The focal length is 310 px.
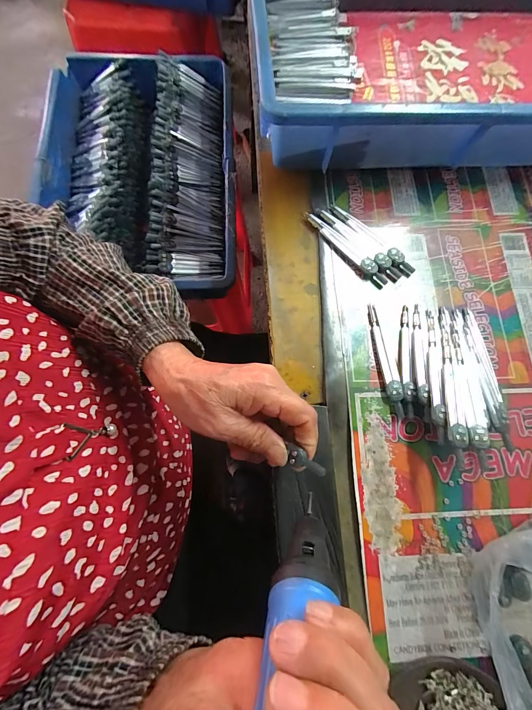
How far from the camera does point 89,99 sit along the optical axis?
21.05 inches

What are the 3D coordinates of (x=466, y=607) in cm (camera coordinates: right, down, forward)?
(16.3, 20.4, 24.8)

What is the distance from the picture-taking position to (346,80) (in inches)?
14.07

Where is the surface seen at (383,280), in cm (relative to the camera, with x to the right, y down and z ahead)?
(12.2, -7.7, 31.9)

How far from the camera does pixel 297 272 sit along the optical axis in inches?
12.60

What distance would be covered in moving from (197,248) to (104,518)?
14.44 inches

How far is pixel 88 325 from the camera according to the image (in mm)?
246

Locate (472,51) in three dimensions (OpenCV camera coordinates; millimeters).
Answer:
(269, -395, 399)

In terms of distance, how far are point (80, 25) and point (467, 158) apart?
2.909 feet

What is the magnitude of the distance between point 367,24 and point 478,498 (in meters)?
0.586

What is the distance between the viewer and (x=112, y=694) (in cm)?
16.4

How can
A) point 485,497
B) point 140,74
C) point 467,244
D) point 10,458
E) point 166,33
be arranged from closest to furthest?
1. point 10,458
2. point 485,497
3. point 467,244
4. point 140,74
5. point 166,33

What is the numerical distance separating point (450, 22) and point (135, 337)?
574 millimetres

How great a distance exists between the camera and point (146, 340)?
23.5 cm

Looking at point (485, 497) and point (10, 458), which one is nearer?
point (10, 458)

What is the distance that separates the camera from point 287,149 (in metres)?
0.320

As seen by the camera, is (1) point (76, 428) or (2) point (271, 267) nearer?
(1) point (76, 428)

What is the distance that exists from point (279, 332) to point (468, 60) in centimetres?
44.5

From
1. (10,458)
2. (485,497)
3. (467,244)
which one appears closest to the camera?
(10,458)

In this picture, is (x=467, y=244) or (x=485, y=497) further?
(x=467, y=244)

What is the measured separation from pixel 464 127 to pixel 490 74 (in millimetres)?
204

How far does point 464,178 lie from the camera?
13.92 inches

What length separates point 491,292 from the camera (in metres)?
0.321
